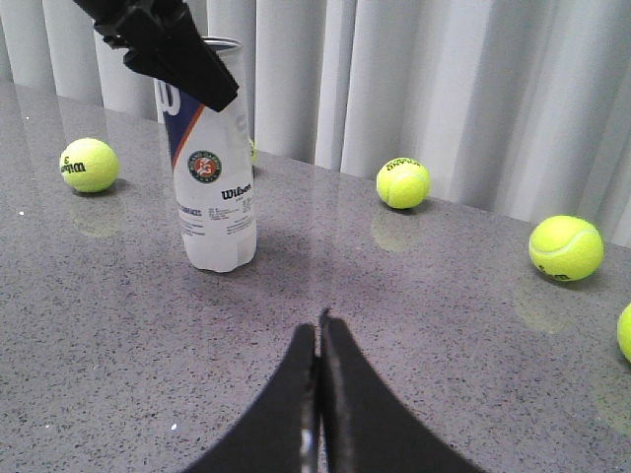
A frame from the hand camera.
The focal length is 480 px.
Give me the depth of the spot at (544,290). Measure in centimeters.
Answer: 49.3
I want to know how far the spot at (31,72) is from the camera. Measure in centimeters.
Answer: 102.7
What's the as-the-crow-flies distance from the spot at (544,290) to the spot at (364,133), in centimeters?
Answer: 33.8
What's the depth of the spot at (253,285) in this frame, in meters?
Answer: 0.463
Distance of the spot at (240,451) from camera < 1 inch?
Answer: no
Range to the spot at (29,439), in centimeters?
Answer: 30.2
